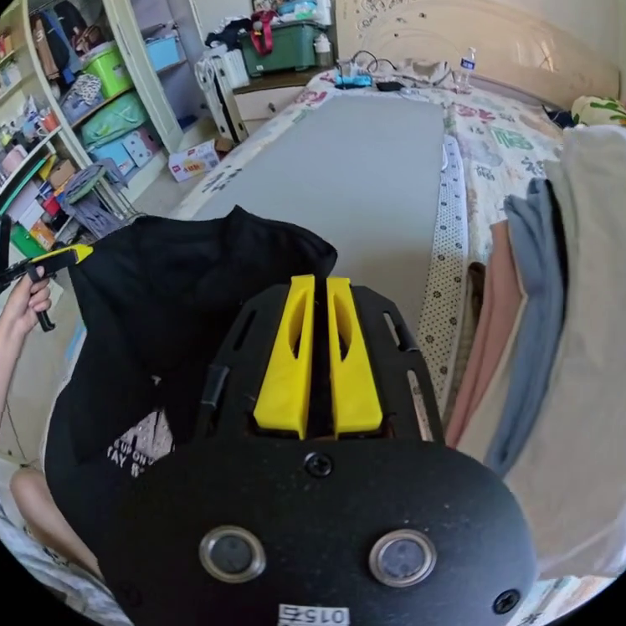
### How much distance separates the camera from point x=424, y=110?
Approximately 90.7 cm.

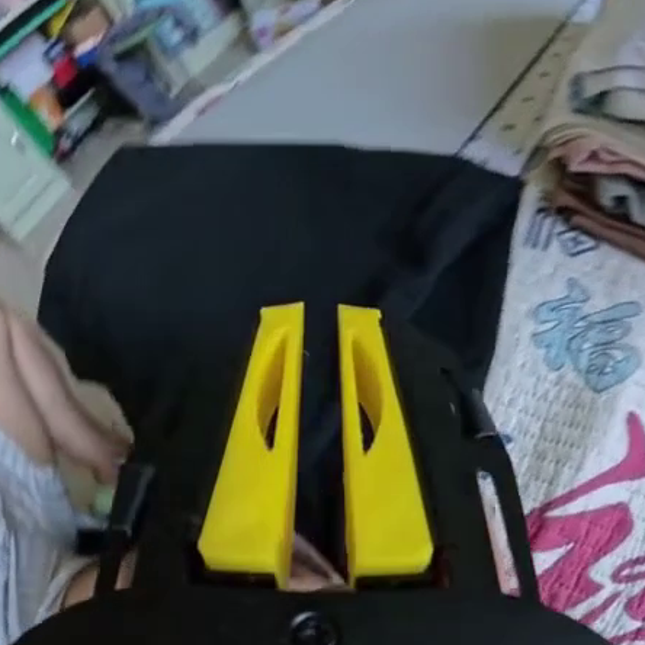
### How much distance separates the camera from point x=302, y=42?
Approximately 107.9 cm.

